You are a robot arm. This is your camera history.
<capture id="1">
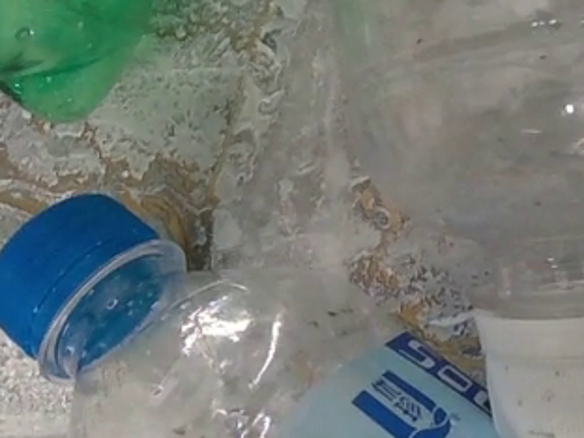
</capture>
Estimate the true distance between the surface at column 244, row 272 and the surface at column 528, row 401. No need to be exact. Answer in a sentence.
The segment joining the surface at column 244, row 272 and the surface at column 528, row 401 has a length of 0.08 metres.
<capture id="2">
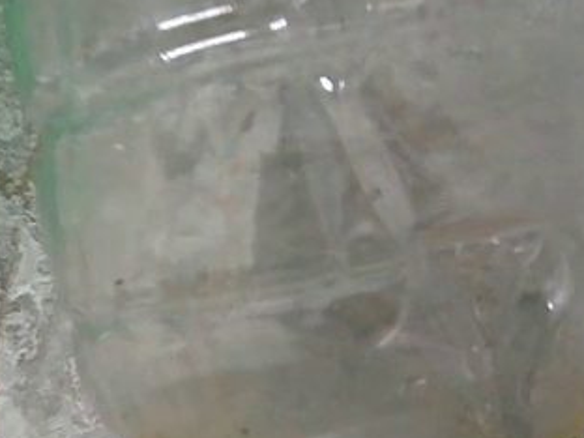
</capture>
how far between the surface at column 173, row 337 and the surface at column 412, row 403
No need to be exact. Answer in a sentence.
distance from the surface at column 173, row 337 to the surface at column 412, row 403 is roughly 0.02 metres
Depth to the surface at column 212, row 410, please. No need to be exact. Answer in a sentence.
The camera is separated from the surface at column 212, row 410 by 0.07 metres.
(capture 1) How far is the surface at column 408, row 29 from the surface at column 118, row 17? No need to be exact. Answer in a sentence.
The real-world distance between the surface at column 408, row 29 and the surface at column 118, row 17 is approximately 0.08 metres.
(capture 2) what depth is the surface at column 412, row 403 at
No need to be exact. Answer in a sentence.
The surface at column 412, row 403 sits 0.07 metres from the camera.
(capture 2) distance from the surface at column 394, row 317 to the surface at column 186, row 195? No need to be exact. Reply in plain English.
Straight-line distance, the surface at column 394, row 317 to the surface at column 186, row 195: 0.02 metres.
